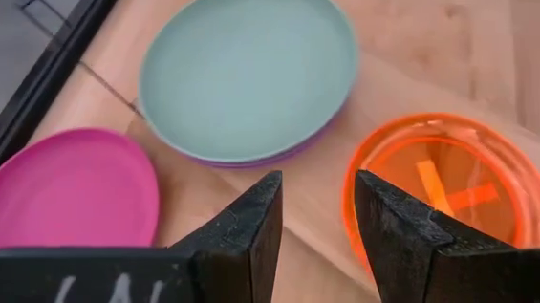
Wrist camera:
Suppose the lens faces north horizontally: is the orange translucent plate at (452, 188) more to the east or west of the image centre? east
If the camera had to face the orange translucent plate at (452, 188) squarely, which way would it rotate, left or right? right
